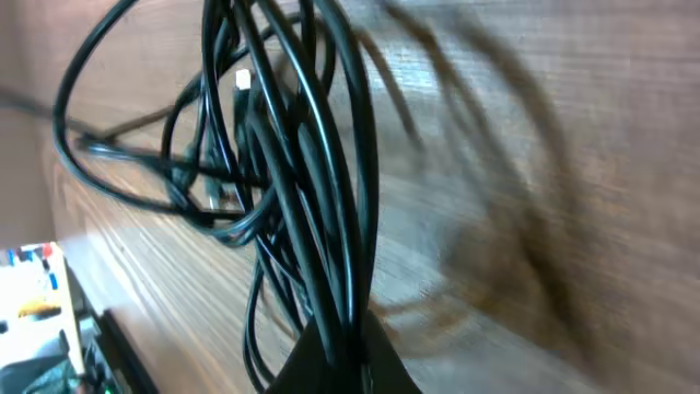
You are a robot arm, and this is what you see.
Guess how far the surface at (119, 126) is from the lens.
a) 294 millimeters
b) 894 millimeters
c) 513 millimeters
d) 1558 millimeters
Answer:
a
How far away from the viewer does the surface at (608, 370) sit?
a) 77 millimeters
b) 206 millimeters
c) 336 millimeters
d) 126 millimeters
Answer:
a
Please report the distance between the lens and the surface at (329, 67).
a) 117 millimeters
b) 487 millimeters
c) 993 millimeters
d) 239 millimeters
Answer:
a
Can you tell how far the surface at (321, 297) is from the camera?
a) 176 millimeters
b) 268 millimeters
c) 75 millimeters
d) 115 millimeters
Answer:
c
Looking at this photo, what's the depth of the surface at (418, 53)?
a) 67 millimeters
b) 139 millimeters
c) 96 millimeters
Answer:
c
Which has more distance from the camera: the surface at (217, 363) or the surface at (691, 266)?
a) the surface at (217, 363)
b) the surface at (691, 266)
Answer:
a
